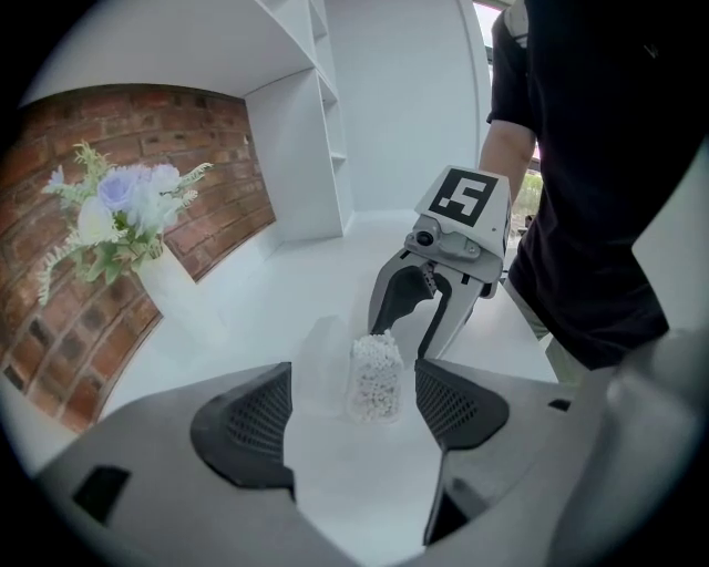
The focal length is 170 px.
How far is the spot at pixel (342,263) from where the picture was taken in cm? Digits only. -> 40.3
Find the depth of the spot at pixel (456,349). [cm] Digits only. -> 19.5
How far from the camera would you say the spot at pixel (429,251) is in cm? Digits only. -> 16.6
